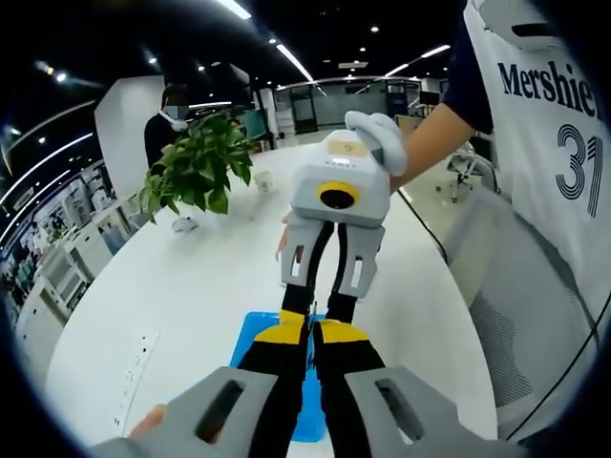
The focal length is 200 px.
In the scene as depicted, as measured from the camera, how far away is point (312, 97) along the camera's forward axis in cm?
529.7

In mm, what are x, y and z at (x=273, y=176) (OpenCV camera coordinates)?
(-172, -257, 952)

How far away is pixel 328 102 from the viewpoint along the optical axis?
5.33 metres

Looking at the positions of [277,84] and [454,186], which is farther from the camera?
[277,84]

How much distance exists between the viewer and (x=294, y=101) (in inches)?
212.90

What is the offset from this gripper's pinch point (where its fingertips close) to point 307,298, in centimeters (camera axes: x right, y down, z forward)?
(-0.4, -0.4, 3.9)

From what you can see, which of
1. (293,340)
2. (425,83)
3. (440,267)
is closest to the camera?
(293,340)

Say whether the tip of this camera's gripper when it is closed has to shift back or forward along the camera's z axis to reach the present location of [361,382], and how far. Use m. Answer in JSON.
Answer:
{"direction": "back", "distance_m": 0.067}

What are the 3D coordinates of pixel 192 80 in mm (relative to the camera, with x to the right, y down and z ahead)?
(-2450, -3141, 2821)

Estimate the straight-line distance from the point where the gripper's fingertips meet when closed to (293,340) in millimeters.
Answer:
31

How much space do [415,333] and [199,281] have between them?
451 mm

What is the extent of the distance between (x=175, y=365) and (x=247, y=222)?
0.46 meters

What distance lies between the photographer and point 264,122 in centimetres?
157.5

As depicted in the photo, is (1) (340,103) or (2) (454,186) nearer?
(2) (454,186)

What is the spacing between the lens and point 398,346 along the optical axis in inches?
9.05

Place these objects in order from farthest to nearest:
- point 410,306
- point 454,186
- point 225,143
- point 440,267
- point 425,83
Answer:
point 425,83
point 454,186
point 225,143
point 440,267
point 410,306

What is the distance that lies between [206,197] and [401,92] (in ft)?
21.07

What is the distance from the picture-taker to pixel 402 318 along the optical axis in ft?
0.88

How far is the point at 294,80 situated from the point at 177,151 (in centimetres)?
621.8

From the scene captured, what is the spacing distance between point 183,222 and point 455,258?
81.0 cm

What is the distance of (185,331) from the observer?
294 millimetres

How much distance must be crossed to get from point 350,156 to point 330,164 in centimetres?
1.5

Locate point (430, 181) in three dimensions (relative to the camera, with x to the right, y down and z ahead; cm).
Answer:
(166.2, -65.4, 233.9)

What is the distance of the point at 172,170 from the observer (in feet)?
1.45

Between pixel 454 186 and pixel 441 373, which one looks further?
pixel 454 186

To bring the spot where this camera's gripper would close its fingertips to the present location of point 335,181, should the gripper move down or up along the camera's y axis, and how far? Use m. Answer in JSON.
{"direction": "up", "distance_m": 0.088}

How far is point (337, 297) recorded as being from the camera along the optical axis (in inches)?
5.93
